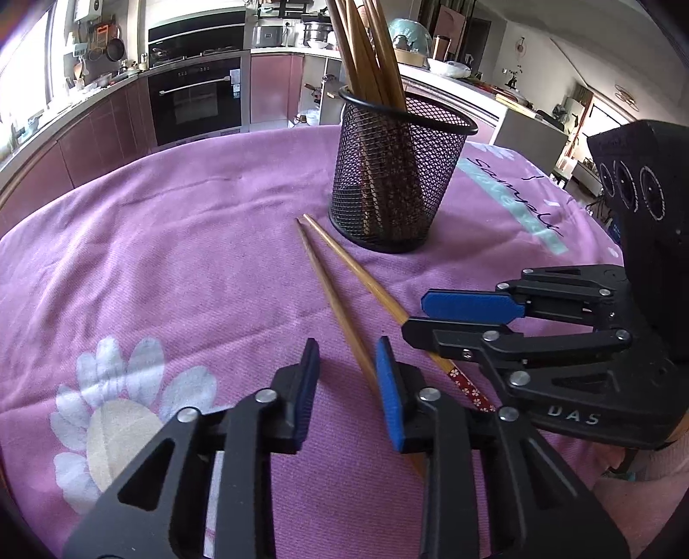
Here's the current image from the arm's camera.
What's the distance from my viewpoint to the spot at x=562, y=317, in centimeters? 10
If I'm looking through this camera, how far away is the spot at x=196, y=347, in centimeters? 11
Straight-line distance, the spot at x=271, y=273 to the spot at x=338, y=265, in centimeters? 4
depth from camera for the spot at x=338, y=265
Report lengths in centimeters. 16
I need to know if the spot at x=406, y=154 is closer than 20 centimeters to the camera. yes
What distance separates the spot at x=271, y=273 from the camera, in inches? 6
